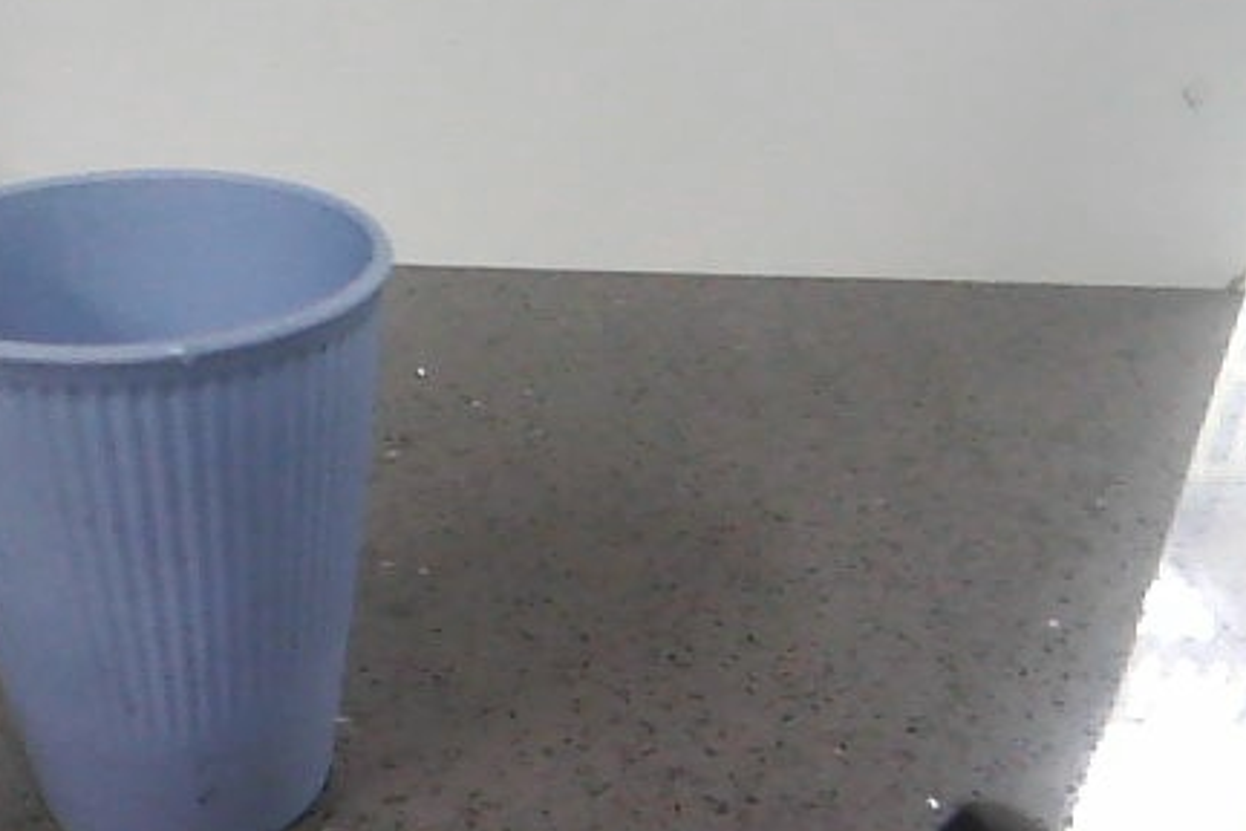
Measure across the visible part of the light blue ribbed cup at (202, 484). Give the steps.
Physical size: about 12.2 cm
Opposite edges: (89, 177), (316, 794)
Size in pixels = sqrt((316 - 89)^2 + (794 - 177)^2) = 657 px
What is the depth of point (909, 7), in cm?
48.0
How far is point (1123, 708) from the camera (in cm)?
30.4
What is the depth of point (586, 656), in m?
0.317
